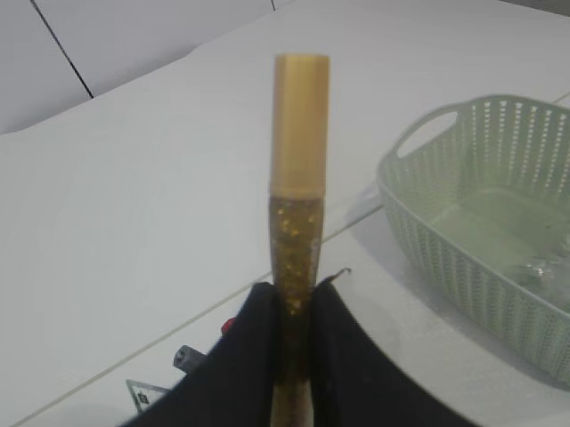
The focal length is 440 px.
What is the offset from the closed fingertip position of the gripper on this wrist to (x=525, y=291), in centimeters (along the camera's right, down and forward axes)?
(12.3, 1.7, 11.0)

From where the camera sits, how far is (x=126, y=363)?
1.215ft

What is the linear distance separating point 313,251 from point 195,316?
1.021 ft

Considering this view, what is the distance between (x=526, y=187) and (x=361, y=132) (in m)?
0.198

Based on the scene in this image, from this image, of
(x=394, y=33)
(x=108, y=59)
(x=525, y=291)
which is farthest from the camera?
(x=108, y=59)

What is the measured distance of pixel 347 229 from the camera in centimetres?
41.7

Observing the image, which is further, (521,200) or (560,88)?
(560,88)

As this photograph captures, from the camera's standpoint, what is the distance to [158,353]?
36.9 cm

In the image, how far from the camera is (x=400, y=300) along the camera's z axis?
0.350 metres

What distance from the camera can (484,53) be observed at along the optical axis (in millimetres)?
580

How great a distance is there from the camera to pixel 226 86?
27.47 inches

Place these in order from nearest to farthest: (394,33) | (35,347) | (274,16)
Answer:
(35,347), (394,33), (274,16)

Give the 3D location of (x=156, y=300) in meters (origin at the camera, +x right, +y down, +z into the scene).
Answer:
(-0.121, 0.095, 0.413)

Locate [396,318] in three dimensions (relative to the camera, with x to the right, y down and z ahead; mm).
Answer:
(86, 93, 339)

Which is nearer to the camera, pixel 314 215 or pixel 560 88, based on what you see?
pixel 314 215

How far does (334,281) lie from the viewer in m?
0.378

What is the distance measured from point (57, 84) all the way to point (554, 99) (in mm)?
761

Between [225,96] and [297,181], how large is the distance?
23.77 inches

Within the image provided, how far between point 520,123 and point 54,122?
708 mm

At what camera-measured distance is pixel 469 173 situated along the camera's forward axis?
396 millimetres

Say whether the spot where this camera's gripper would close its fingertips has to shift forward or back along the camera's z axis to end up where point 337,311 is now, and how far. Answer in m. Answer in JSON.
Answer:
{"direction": "back", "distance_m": 0.021}

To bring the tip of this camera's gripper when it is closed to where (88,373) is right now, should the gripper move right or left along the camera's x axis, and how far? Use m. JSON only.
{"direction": "left", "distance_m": 0.168}

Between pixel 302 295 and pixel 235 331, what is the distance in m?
0.020

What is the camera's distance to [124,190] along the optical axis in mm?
556

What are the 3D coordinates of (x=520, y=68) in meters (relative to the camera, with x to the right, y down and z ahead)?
(0.285, -0.158, 0.536)

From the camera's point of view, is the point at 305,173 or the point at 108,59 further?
the point at 108,59

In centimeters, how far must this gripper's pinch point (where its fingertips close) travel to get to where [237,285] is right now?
28.8
